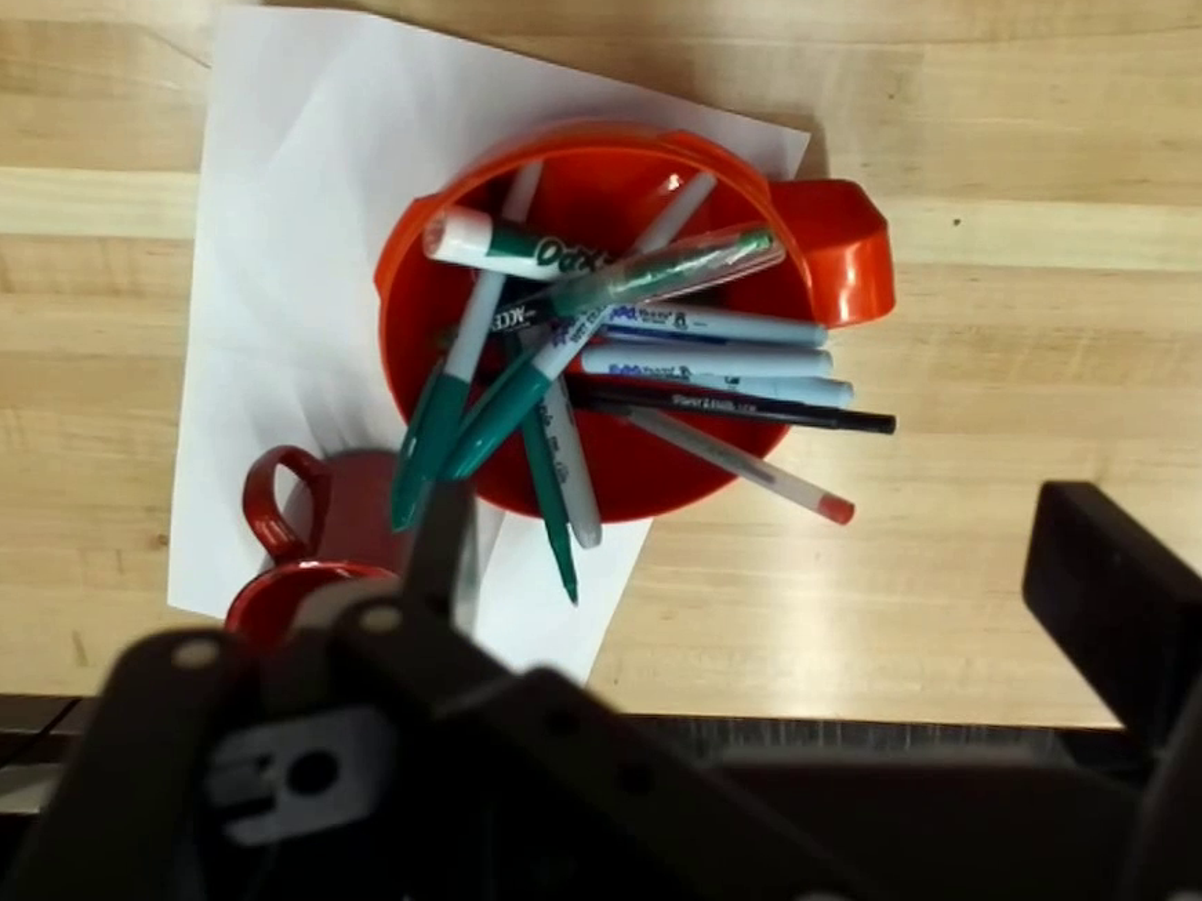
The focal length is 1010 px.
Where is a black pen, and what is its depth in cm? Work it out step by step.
Position in the image: (602, 395)
Endpoints: (569, 391), (896, 428)
Size in the image = √((896 − 569)² + (428 − 391)²) = 329 px
Physical size ≈ 11.1 cm
Depth = focal length × physical size / size in the image = 1010 × 11.1 / 329 = 34.1 cm
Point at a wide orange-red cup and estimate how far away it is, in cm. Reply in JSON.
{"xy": [835, 264], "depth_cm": 30.8}
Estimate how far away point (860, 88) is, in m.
0.352
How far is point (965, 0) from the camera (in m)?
0.337
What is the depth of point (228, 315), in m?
0.402
